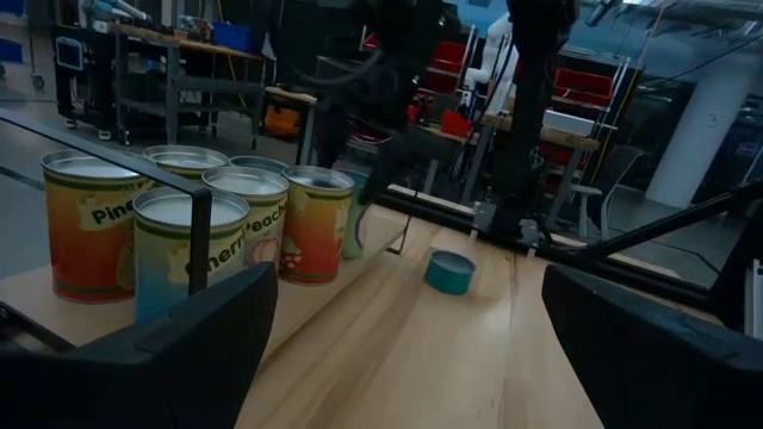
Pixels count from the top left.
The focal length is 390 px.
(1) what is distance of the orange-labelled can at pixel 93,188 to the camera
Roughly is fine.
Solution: 26 cm
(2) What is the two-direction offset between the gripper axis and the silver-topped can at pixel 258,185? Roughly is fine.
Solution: 12 cm to the left / 3 cm down
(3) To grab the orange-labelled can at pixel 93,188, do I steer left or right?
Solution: left
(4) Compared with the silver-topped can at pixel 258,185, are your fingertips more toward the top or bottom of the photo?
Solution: bottom
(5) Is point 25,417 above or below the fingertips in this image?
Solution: below
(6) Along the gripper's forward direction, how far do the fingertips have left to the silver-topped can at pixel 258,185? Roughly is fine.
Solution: 21 cm
